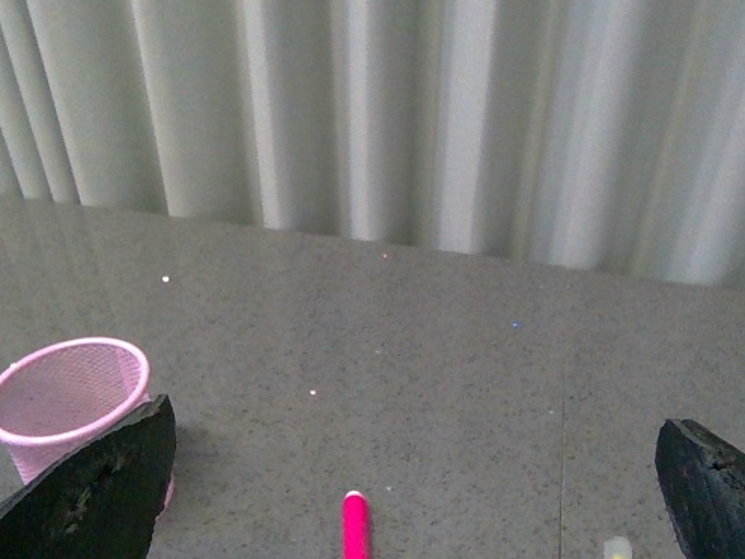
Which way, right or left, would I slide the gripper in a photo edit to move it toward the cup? left
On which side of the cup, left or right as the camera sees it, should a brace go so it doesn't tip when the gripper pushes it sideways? left
